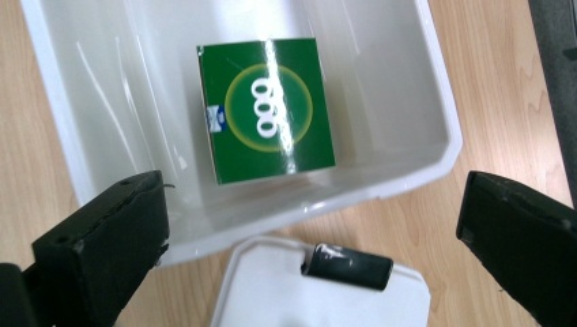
closer: point [268, 270] or point [285, 75]: point [285, 75]
point [242, 111] observed depth: 180 millimeters
extra camera distance point [501, 157] compared to point [241, 168]: 125 millimeters
point [163, 312] or point [449, 14] nearer camera: point [163, 312]
